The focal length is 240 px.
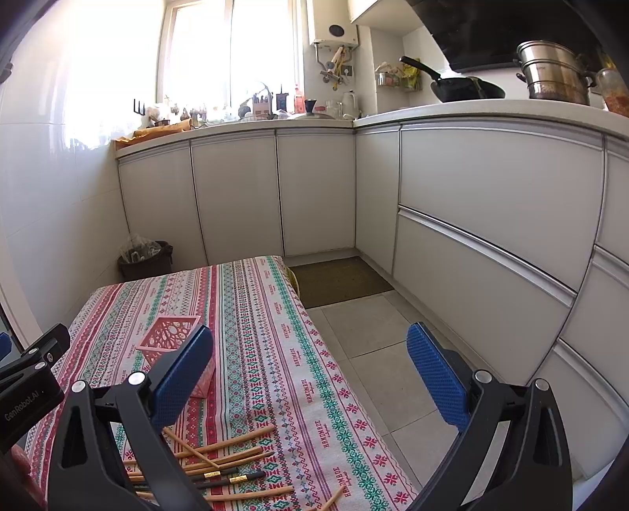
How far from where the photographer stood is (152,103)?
45.99 inches

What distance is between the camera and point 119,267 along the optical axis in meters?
0.837

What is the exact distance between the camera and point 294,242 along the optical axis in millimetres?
1263

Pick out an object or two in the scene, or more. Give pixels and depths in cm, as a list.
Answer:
- tiled floor (374, 334): 83.4 cm
- chopsticks (240, 455): 20.3 cm
- holder (169, 338): 30.2 cm

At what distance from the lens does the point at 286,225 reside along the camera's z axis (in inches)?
47.63

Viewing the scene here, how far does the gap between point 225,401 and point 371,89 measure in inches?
67.65

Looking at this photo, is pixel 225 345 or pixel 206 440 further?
pixel 225 345

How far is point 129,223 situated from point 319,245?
40.18 inches

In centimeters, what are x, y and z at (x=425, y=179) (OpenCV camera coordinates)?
(38.2, -26.8, 71.4)

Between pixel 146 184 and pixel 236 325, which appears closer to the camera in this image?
pixel 236 325

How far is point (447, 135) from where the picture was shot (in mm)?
560

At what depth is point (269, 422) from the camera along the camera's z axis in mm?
256

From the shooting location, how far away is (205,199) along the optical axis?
104.2 cm

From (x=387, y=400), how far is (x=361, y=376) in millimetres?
119

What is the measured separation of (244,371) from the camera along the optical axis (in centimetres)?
33.6

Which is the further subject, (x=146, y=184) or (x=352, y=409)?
(x=146, y=184)

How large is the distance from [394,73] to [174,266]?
67.32 inches

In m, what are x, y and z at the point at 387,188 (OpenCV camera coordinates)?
(0.320, -0.297, 0.940)
